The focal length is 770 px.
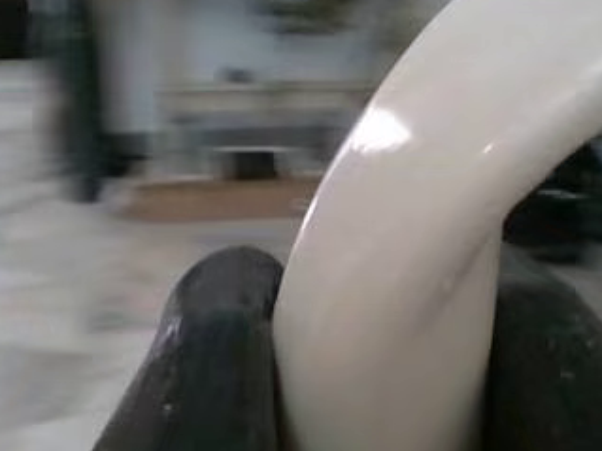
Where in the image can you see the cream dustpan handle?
(425, 227)

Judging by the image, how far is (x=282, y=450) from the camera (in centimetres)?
6.9

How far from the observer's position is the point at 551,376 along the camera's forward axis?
62mm

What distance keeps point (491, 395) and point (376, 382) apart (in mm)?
11

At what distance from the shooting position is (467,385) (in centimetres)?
6.5

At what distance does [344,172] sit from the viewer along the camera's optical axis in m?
0.067

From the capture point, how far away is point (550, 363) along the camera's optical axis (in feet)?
0.206

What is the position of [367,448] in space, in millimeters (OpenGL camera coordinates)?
(6, -20, -66)

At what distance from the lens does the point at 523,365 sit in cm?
6.4

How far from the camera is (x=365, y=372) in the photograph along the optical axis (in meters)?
0.063

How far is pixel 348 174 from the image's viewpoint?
0.066 meters

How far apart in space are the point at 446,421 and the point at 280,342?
16mm

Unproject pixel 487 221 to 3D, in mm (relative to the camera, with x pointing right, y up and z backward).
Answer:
(15, 0, -61)
